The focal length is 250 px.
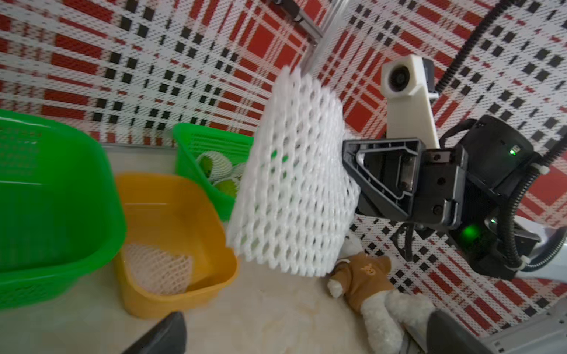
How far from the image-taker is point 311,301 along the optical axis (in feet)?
1.75

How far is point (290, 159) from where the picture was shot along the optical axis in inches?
5.68

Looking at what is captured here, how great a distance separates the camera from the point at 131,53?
1.786ft

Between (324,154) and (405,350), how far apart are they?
641 millimetres

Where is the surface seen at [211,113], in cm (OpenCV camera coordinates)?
(-21.1, -17.7, 77.8)

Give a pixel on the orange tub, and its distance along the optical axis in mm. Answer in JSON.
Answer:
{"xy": [177, 296], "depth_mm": 330}

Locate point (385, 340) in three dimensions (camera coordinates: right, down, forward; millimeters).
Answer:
(203, 305, 467)

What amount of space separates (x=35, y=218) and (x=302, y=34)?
737mm

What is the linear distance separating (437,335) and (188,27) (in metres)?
0.66

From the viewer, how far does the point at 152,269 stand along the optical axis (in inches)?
14.93

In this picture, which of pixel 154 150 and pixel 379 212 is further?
pixel 154 150

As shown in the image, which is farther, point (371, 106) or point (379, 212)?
point (371, 106)

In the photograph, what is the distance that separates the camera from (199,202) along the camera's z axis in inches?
20.33

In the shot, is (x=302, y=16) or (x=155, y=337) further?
(x=302, y=16)

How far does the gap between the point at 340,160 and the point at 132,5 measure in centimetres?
53.2

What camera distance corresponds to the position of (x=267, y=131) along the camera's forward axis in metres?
0.14

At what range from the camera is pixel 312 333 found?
0.47 meters

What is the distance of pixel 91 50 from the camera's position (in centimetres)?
50.2
